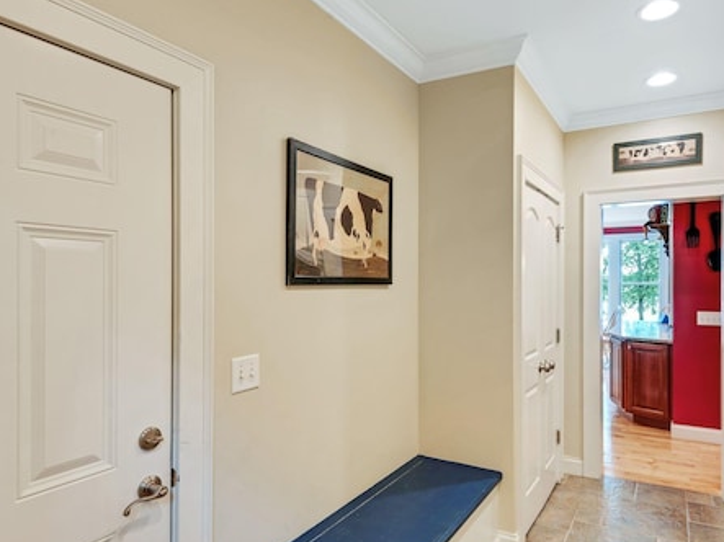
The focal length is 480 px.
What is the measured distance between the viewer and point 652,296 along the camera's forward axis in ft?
22.6

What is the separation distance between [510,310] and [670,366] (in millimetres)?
2979

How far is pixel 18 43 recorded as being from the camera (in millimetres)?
1167

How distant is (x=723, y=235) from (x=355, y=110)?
255 centimetres

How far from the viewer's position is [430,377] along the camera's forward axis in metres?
2.65

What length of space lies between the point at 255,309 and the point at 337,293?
1.54 feet

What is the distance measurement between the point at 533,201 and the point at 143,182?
82.7 inches

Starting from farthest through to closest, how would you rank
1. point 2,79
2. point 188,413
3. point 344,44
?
point 344,44 → point 188,413 → point 2,79

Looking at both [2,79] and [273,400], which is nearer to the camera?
[2,79]

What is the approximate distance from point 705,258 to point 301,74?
4011 mm

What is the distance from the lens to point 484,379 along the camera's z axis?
2.48 meters

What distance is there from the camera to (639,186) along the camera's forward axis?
3169 millimetres

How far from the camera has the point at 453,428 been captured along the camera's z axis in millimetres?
2578

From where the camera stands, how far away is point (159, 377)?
1423mm

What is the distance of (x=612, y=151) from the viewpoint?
3.30 meters

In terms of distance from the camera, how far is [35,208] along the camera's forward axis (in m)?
1.18

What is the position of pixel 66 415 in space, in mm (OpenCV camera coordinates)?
(-711, 354, 1239)

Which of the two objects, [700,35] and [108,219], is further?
[700,35]

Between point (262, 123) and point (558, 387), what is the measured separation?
8.96 ft

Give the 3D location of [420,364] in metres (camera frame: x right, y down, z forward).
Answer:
(0.34, 0.54, 2.68)

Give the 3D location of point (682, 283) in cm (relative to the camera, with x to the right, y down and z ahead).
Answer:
(299, 11, 413)

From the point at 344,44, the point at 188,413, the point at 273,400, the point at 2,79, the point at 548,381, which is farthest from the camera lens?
the point at 548,381

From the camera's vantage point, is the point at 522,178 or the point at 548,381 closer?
the point at 522,178
